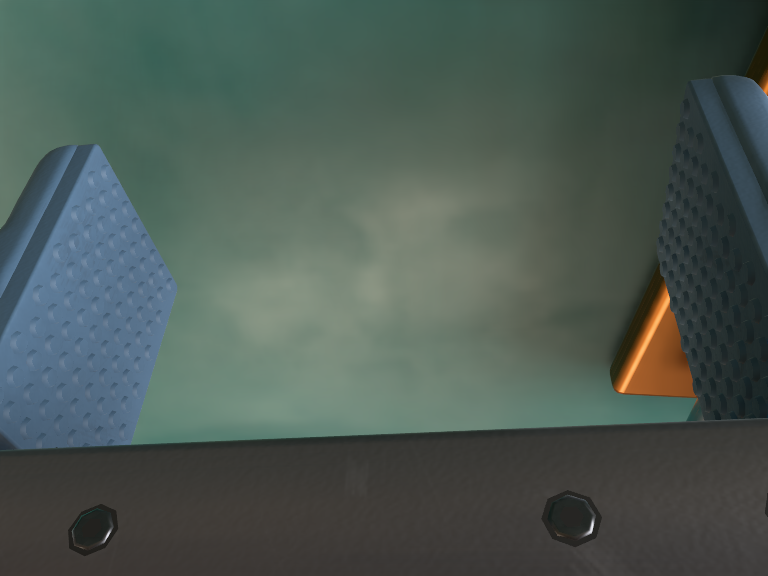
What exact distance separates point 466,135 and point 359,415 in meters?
0.12

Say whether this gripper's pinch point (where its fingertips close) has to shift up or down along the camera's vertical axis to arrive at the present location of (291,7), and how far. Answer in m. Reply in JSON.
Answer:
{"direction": "up", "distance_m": 0.035}

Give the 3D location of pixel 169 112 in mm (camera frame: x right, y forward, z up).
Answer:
(-44, 150, 36)

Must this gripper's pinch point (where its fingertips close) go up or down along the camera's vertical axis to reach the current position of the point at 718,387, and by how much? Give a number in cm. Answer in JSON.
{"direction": "down", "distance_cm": 3.0}

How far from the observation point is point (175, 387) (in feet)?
0.75

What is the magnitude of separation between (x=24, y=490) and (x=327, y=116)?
0.321 feet

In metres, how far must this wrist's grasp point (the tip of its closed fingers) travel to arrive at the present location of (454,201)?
0.04

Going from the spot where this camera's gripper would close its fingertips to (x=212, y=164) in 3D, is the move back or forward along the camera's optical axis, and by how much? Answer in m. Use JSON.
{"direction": "forward", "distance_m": 0.029}

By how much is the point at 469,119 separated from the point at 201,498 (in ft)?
0.34

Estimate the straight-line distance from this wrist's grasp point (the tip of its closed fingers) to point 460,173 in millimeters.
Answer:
33

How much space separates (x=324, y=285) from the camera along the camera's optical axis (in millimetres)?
189

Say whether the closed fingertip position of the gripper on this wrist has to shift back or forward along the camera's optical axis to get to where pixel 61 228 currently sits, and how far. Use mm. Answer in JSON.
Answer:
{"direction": "back", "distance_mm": 20}

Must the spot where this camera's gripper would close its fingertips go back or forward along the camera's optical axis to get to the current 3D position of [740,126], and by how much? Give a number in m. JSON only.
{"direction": "back", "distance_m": 0.031}

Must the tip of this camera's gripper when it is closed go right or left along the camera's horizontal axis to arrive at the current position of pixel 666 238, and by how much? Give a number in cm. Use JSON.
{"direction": "right", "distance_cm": 4.7}

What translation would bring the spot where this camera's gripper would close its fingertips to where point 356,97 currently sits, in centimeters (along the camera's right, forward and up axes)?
(-0.7, 1.5, 2.2)

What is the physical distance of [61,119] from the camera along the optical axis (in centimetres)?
15.2

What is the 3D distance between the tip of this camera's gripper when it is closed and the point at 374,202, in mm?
36

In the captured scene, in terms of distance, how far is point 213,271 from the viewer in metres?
0.19

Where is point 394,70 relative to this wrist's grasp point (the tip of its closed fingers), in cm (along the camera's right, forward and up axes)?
(0.1, 1.0, 2.6)

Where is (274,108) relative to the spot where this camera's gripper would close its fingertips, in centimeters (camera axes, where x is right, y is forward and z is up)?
(-2.4, 1.7, 2.1)
